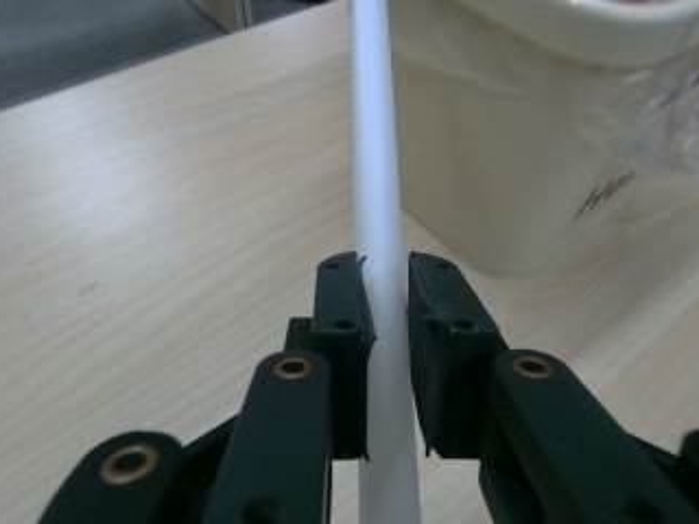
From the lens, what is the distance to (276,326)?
0.796 ft

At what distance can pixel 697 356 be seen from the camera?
0.773ft

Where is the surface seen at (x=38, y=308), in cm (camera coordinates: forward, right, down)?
(24.6, -16.3, 2.5)

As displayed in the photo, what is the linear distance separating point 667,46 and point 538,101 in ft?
0.14

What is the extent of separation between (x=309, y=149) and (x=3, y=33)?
1.94 m

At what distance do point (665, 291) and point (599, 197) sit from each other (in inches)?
2.76

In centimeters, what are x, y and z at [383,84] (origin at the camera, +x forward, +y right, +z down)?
(14.3, 1.0, -5.4)

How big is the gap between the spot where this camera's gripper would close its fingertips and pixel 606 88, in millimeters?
113

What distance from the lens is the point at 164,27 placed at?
169.7 centimetres

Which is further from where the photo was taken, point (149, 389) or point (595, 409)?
point (149, 389)

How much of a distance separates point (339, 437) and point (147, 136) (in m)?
0.32

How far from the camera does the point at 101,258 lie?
0.878 ft

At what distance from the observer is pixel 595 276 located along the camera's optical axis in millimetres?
265

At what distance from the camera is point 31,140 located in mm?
330

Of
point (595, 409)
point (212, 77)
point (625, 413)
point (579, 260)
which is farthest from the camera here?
point (212, 77)

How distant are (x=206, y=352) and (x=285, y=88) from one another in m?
0.23

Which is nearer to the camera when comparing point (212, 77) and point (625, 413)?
point (625, 413)

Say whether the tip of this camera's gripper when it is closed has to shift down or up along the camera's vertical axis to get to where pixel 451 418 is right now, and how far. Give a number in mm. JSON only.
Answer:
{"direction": "down", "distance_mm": 19}

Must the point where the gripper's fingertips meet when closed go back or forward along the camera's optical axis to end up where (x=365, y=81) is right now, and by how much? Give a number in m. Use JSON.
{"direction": "forward", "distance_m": 0.029}

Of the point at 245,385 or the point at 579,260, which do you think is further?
the point at 579,260

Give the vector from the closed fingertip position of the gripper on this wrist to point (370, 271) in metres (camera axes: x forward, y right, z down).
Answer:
(-0.007, -0.004, -0.005)

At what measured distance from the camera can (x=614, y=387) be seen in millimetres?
225

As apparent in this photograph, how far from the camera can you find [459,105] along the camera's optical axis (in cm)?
20.9

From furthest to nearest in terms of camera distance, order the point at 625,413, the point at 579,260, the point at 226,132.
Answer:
the point at 226,132 > the point at 579,260 > the point at 625,413

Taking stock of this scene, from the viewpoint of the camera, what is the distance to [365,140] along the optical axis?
0.420 feet

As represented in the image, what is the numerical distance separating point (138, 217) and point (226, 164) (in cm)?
6.6

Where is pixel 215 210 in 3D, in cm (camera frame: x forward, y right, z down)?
(29.2, -8.3, -3.2)
